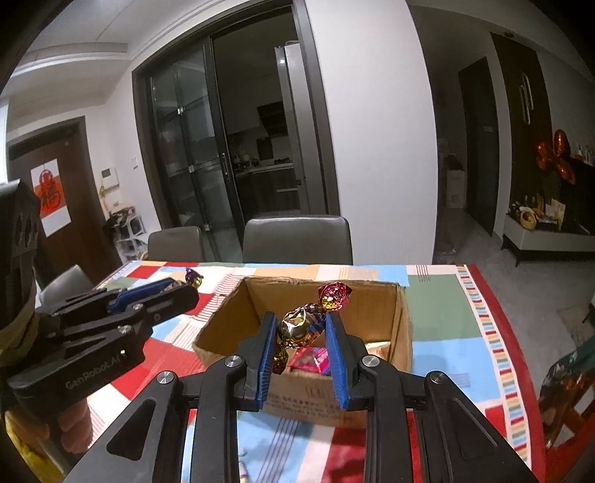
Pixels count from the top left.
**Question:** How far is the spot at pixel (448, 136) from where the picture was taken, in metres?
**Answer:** 2.53 m

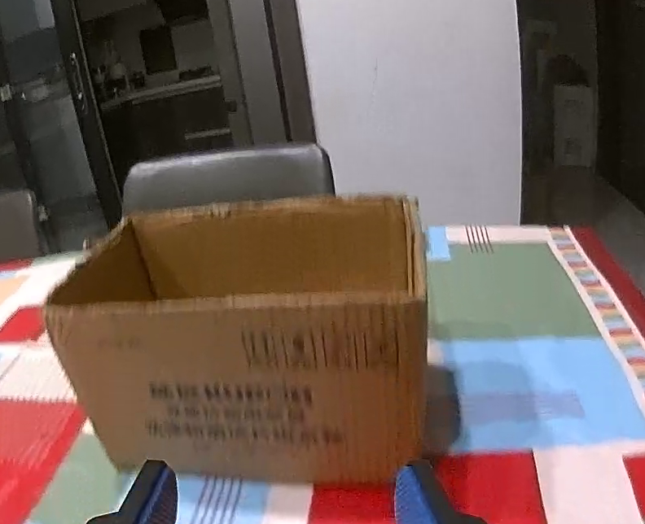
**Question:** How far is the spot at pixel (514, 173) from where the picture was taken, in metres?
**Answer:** 1.40 m

